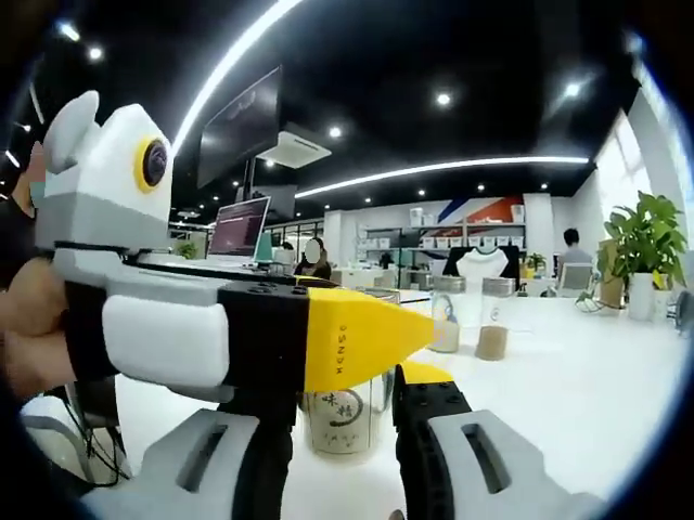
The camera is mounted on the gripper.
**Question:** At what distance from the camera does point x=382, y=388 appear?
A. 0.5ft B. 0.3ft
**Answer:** B.

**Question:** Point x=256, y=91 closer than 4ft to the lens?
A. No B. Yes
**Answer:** B.

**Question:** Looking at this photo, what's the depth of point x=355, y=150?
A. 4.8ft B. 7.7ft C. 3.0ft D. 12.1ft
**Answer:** D.

